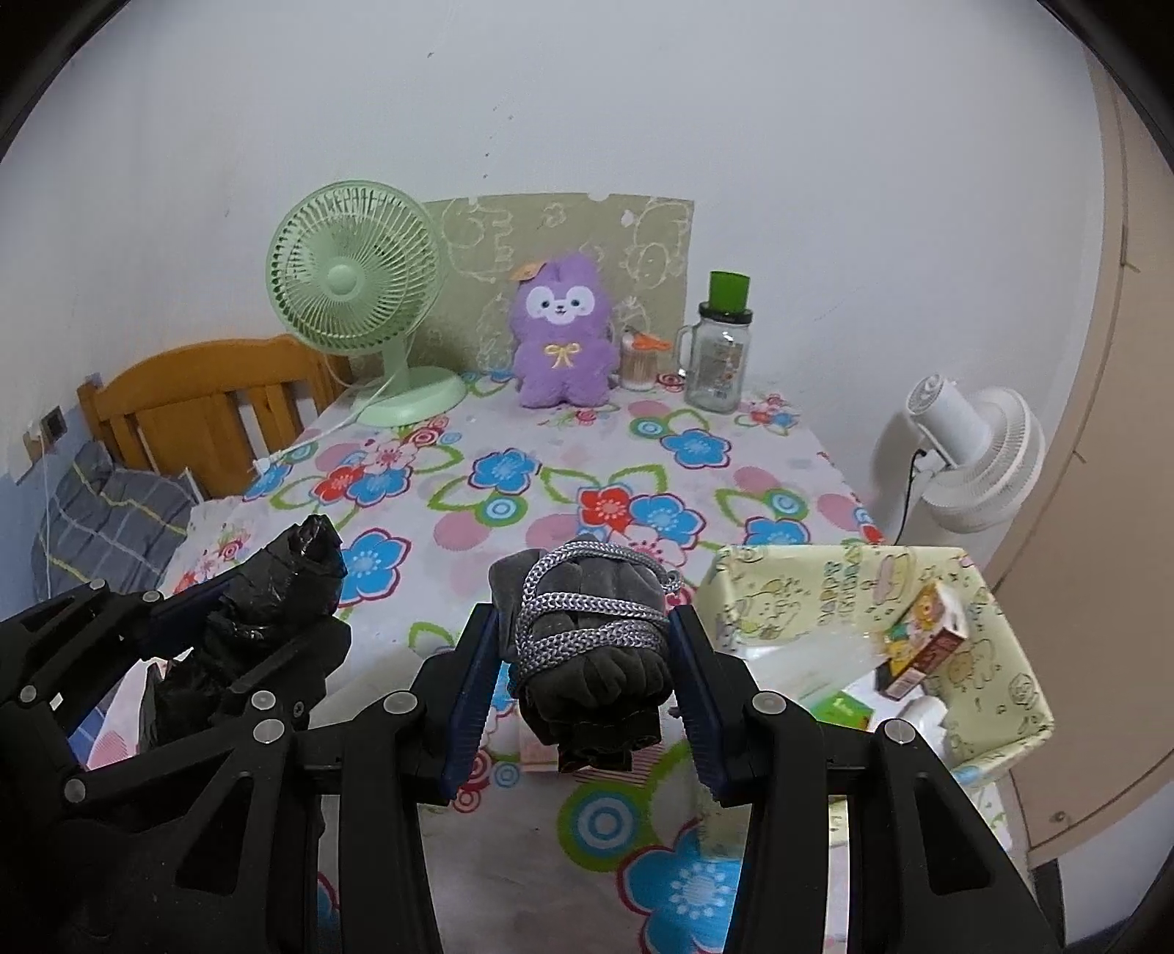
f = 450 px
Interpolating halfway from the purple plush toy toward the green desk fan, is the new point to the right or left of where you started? left
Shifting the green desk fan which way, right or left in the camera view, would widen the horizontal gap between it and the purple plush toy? left
